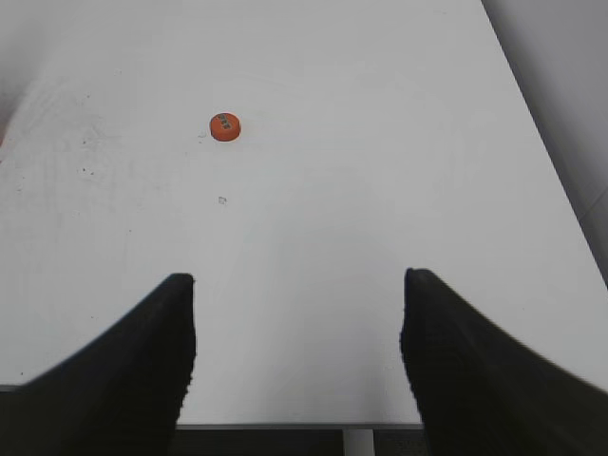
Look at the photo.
(1) teleop check: sideways distance from claw to the orange cap? I need it in inches. Roughly is fine. Answer in a sentence.
Solution: Measured left/right from the fingertips, the orange cap sits 3 inches left.
(2) How far forward along the tool axis does the orange cap sit relative to the gripper's fingertips? I need it in inches. Roughly is fine. Answer in a sentence.
Solution: The approach-axis offset between the TCP and the orange cap is 14 inches.
